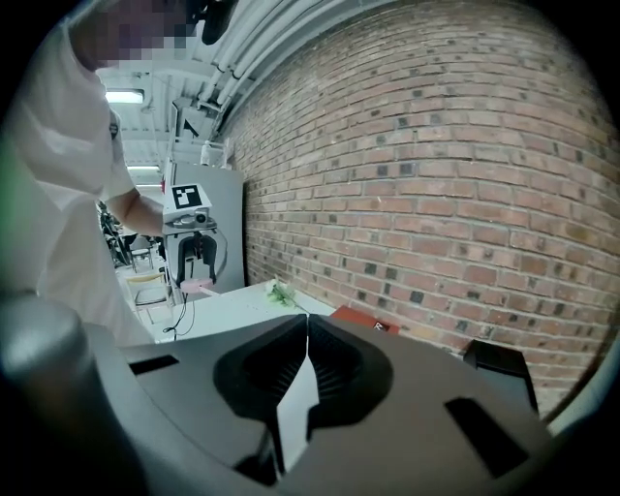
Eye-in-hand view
1. Checking: how far is the spot at <185, 331> from my camera right now (inches)?
About 15 inches.
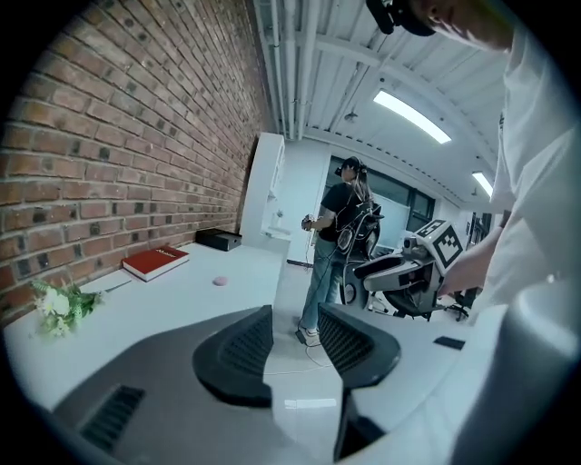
2. Checking: how far is the spot at <260, 232> from my camera right now (inches)?
About 59 inches.
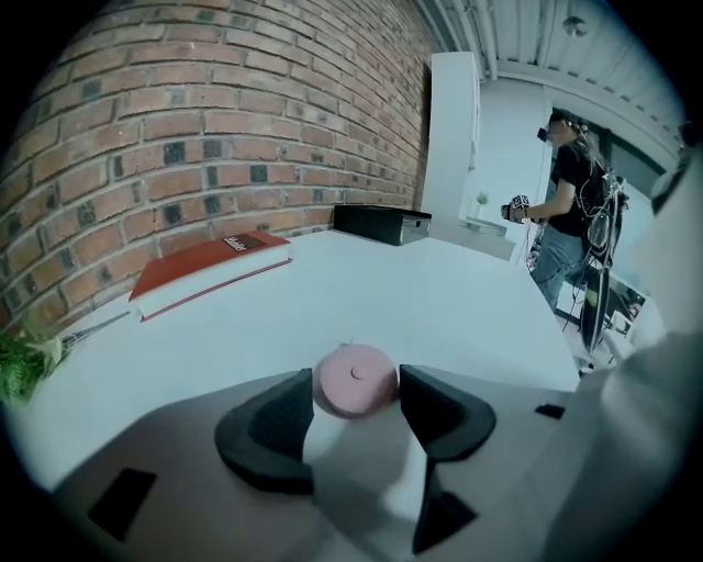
3. Checking: how far is the spot at <505, 253> from my camera right now (inches)?
About 28 inches.
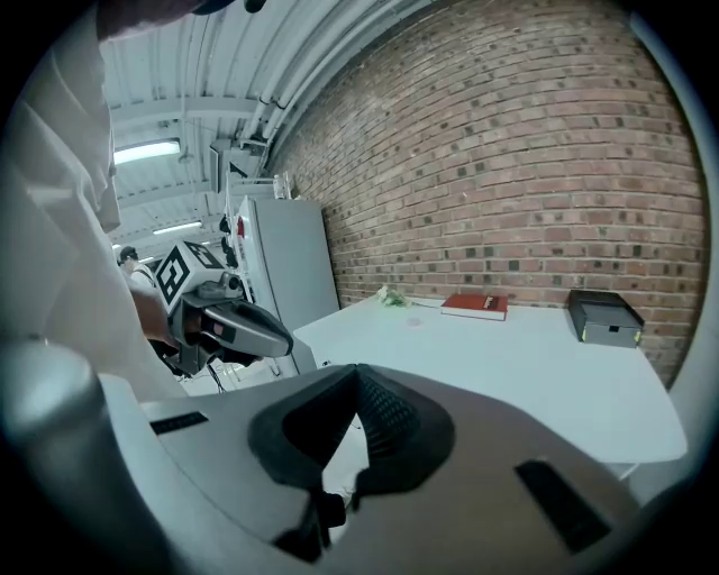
4. Checking: how far is the spot at <254, 211> from my camera right now (inches)?
About 36 inches.
